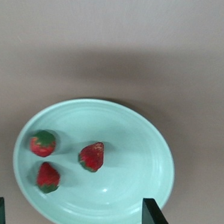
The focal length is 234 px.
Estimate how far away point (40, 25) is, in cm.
25.5
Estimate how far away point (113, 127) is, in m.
0.284
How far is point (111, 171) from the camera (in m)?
0.309
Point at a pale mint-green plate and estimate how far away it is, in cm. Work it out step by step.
Pixel: (141, 166)
Endpoints: (13, 166), (173, 166)
Apparent size = 173 - 13 = 160 px
Real size: about 19.8 cm
Distance = focal length * real size / apparent size = 234 * 19.8 / 160 = 29.0 cm
